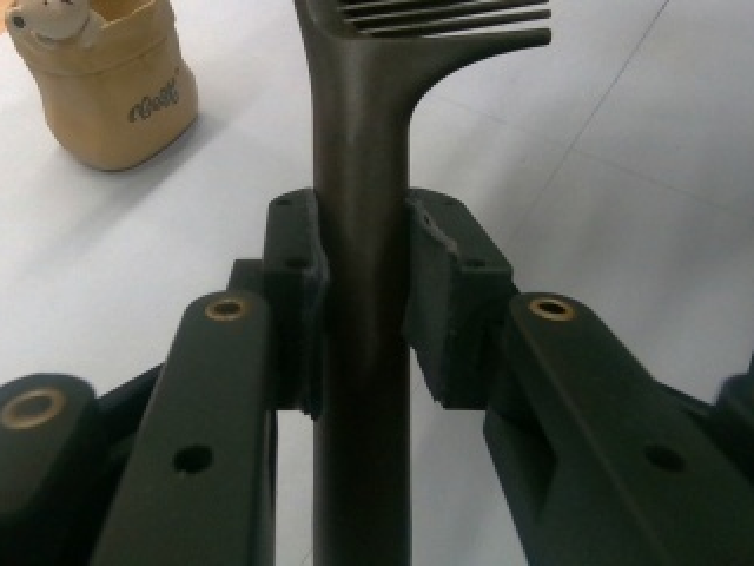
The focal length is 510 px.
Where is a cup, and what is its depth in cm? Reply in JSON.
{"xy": [107, 81], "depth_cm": 24.6}
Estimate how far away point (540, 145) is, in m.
0.291
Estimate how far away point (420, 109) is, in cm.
31.1
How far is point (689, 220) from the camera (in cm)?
25.7
